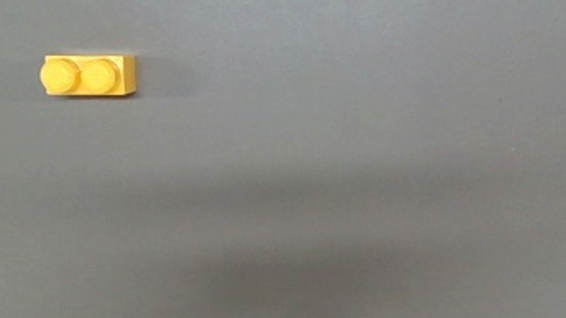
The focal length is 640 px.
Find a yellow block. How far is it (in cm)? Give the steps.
Position in the image: (68, 76)
Endpoints: (40, 76), (135, 76)
Size in the image = 135 − 40 = 95 px
Physical size ≈ 7.2 cm
Depth = focal length × physical size ÷ size in the image = 640 × 7.2 ÷ 95 = 48.5 cm
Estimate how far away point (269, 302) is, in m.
0.574
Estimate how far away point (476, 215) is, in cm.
56.4
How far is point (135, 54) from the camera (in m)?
0.540
